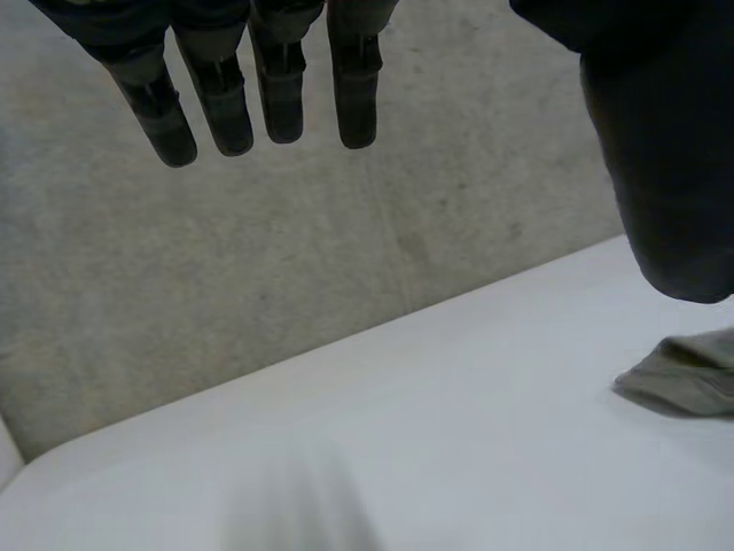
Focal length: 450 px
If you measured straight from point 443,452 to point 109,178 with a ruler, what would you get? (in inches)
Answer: About 20.4 inches.
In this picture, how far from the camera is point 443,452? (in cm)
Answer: About 39.1 centimeters.
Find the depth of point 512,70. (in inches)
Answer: About 27.8 inches.
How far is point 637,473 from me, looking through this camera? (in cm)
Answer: About 32.8 centimeters.
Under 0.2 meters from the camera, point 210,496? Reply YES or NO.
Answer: NO.
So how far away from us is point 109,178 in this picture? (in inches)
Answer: About 22.5 inches.
